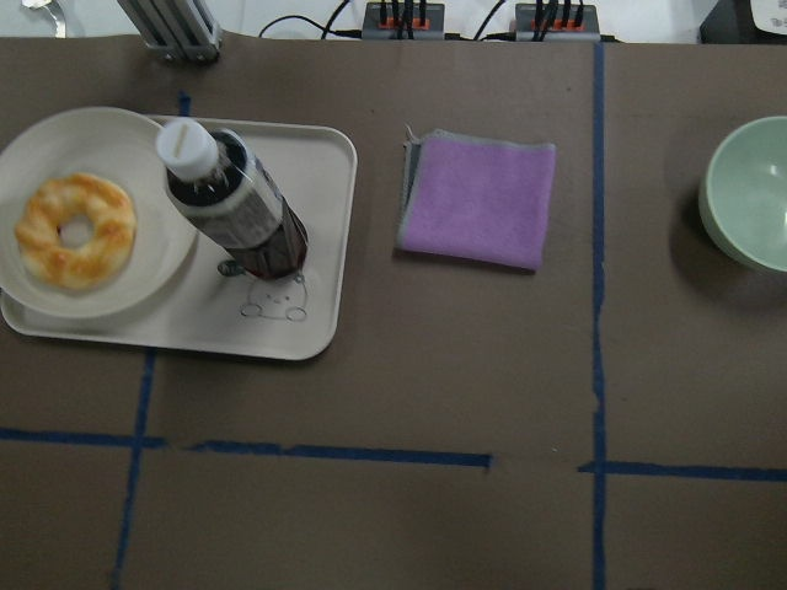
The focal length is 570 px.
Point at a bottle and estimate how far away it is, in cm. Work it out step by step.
Pixel: (223, 189)
Endpoints: (197, 228), (264, 169)
Span in the image = sqrt((264 - 197)^2 + (228 - 169)^2) = 89 px
True span ≈ 5.8 cm
Depth = focal length * true span / span in the image = 570 * 5.8 / 89 = 37.1 cm
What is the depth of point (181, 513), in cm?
48.0
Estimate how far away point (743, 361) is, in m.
0.486
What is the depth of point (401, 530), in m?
0.470
